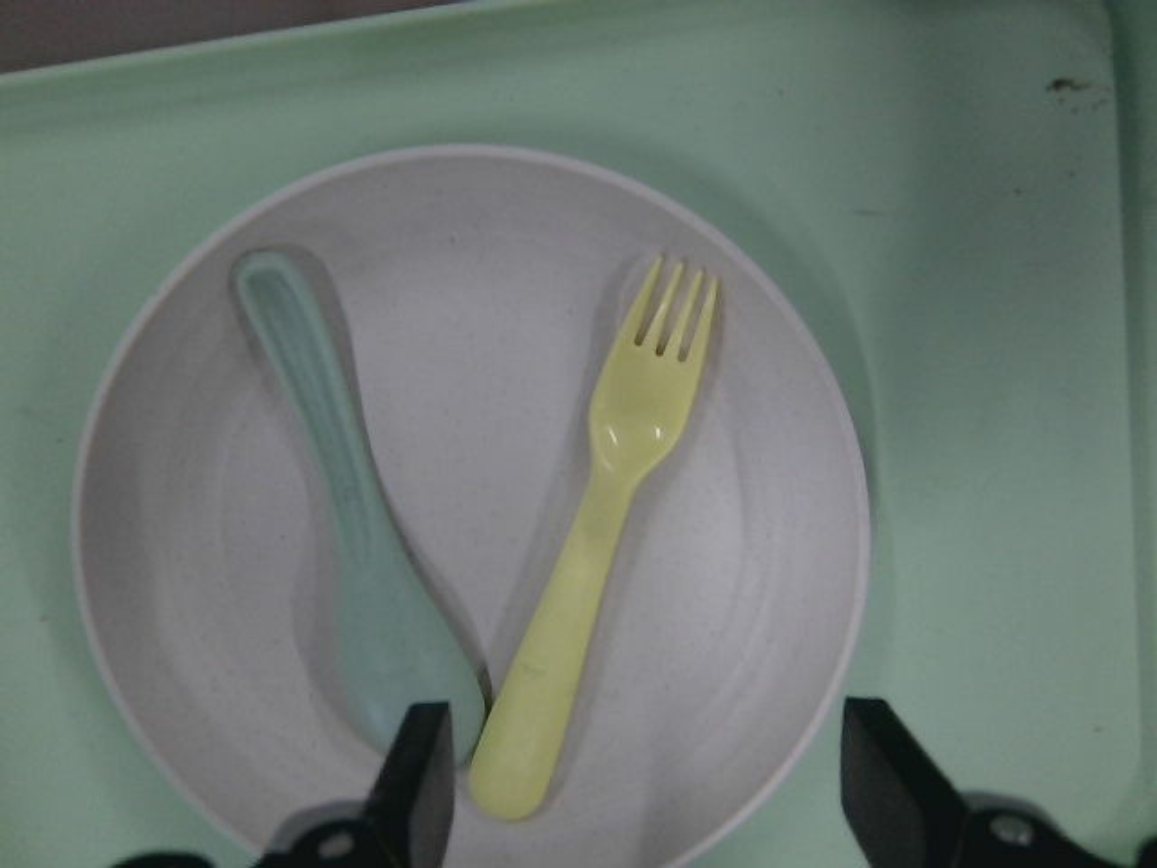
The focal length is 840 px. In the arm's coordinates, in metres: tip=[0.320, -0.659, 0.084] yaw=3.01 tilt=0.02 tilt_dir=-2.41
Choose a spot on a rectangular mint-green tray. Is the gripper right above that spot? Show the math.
Rectangular mint-green tray: pixel (933, 170)
Spot straight below the gripper: (624, 619)
Offset right in the image ≈ 0.083 m
Offset up in the image ≈ 0.121 m
Image right, in the arm's axes = (cos(yaw), sin(yaw)) = (cos(3.01), sin(3.01)) = (-0.991, 0.131)
Image up, in the arm's axes = (-sin(yaw), cos(yaw)) = (-0.131, -0.991)
Move = offset right × image right + offset up × image up = 0.083 × (-0.991, 0.131) + 0.121 × (-0.131, -0.991) = (-0.098, -0.109) m
New position = tip + move = (0.320, -0.659) + (-0.098, -0.109) = (0.222, -0.768) m
Length of the move = √((-0.098)² + (-0.109)²) = 0.147 m
Lined up (within 0.02 m)? 0.147 ≥ 0.02, so no
